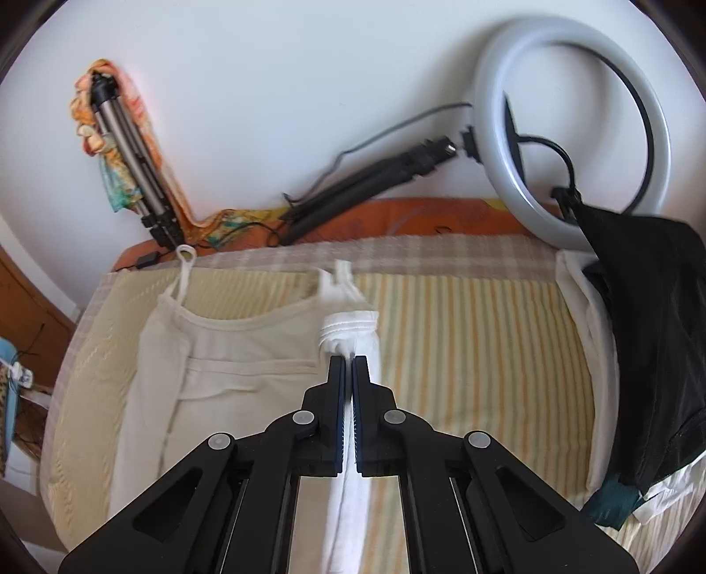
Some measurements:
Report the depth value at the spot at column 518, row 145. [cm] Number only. 18.8
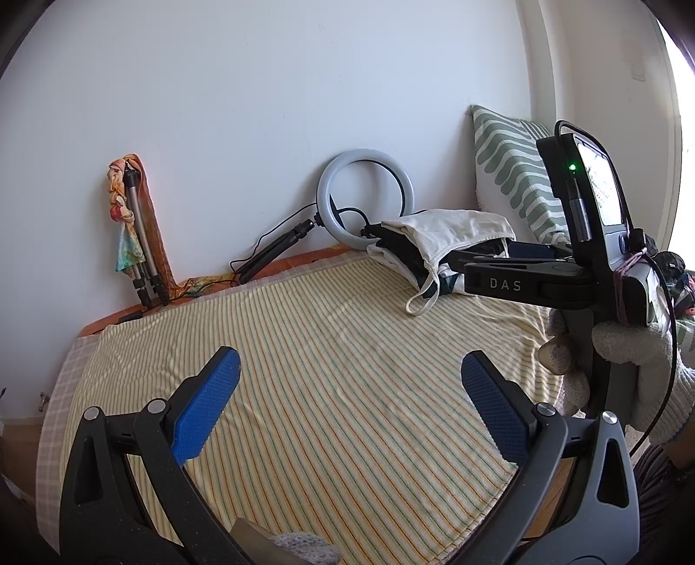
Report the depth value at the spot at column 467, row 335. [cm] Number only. 35.3
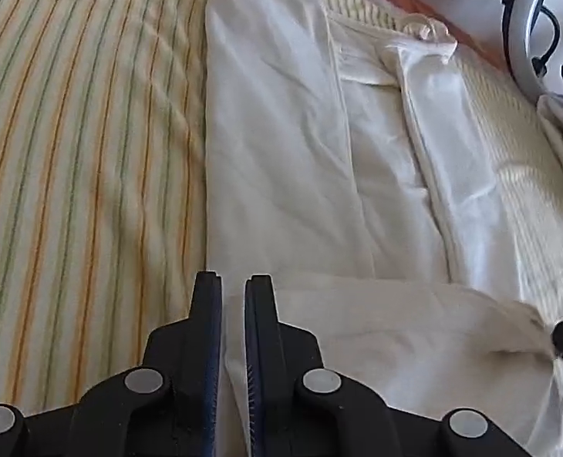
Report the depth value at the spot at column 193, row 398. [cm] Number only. 7.9
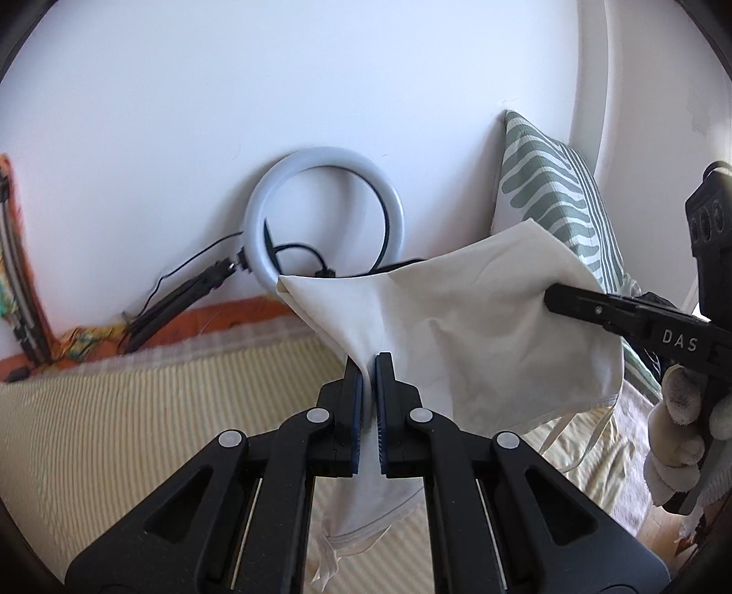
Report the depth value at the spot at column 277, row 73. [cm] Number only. 29.0
